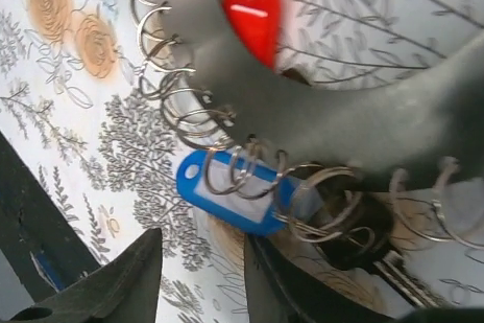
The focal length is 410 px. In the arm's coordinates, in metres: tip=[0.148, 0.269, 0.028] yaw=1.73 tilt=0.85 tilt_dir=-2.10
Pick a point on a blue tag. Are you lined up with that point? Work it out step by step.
Blue tag: at (252, 216)
Where the gripper would land, going straight down: (230, 221)
Gap right in the image ≈ 0.019 m
Gap up in the image ≈ 0.014 m
Image right, in the arm's axes = (cos(yaw), sin(yaw)) = (cos(1.73), sin(1.73)) = (-0.159, 0.987)
Image up, in the arm's axes = (-sin(yaw), cos(yaw)) = (-0.987, -0.159)
Move = gap right · image right + gap up · image up = 0.019 · (-0.159, 0.987) + 0.014 · (-0.987, -0.159) = (-0.017, 0.017) m
Target = tip + move = (0.148, 0.269) + (-0.017, 0.017) = (0.131, 0.286) m
Distance to move = √((-0.017)² + 0.017²) = 0.024 m
Lined up (within 0.02 m)? 0.024 ≥ 0.02, so no
